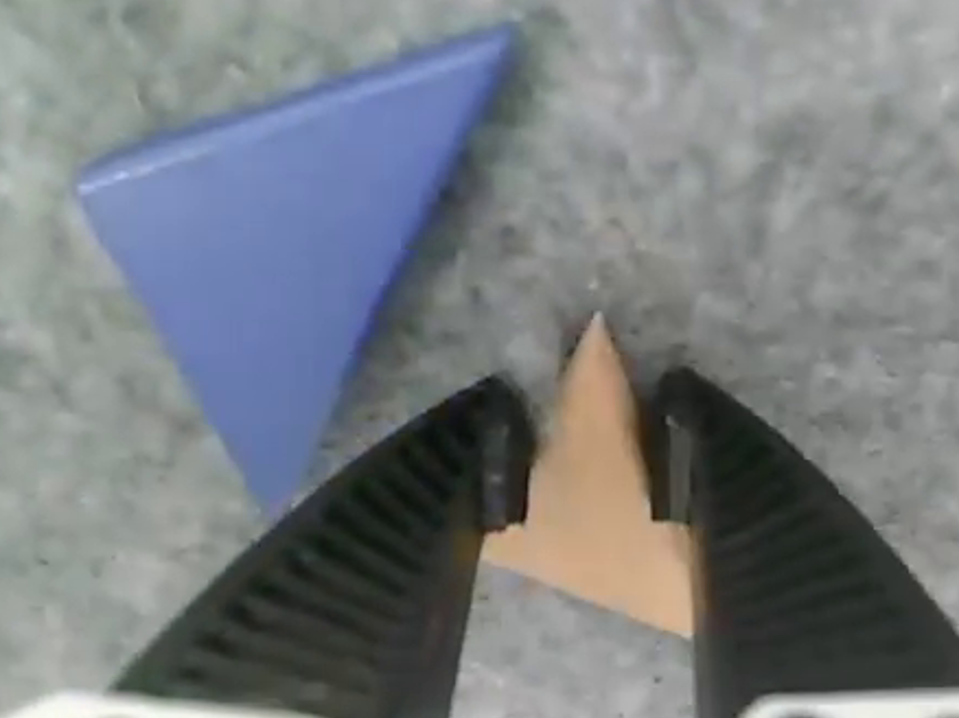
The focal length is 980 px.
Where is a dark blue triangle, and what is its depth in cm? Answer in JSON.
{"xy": [287, 237], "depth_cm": 10.5}
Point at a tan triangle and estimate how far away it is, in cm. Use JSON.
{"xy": [594, 489], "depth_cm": 12.1}
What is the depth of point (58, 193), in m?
0.114
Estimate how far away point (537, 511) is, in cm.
12.3
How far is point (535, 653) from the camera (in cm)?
14.1
